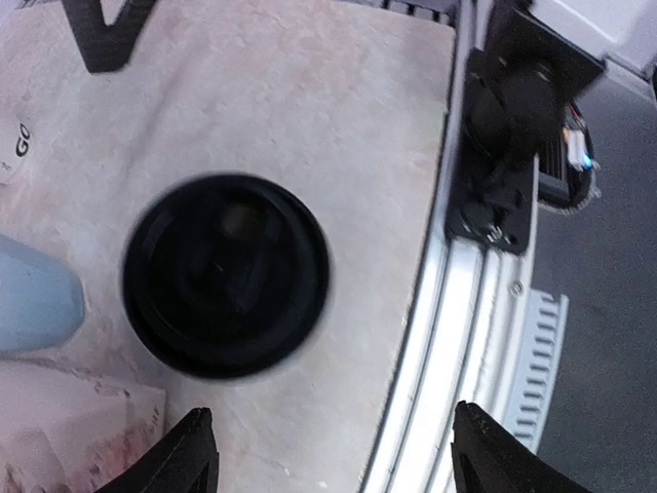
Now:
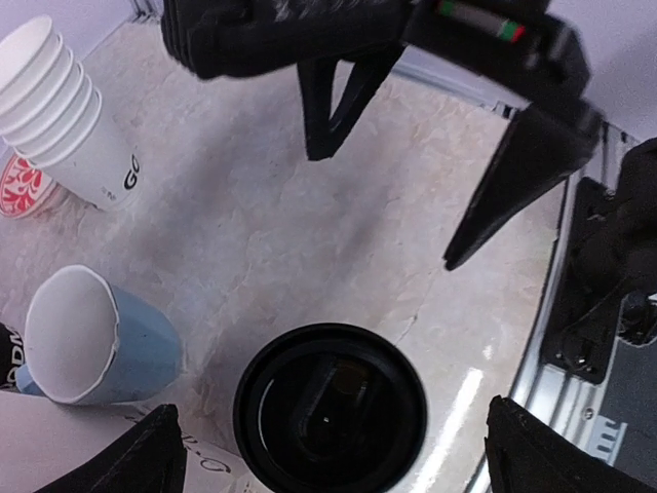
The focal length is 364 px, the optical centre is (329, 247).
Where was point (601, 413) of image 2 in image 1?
[532, 287]
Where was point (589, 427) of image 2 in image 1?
[522, 306]
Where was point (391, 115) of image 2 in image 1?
[258, 26]
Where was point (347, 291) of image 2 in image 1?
hidden
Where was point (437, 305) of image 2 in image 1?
[319, 193]
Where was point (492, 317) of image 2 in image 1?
[382, 197]
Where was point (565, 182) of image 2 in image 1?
[451, 54]
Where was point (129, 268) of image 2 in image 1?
[32, 230]
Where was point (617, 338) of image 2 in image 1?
[536, 205]
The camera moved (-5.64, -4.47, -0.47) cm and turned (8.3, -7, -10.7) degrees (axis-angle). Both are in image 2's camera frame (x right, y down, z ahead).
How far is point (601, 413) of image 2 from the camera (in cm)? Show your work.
Match in image 1: (532, 287)
Lens distortion: too large to triangulate
Depth ≈ 22.7 cm
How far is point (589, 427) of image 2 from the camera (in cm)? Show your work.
Match in image 1: (522, 306)
Lens distortion: too large to triangulate
Depth ≈ 22.4 cm
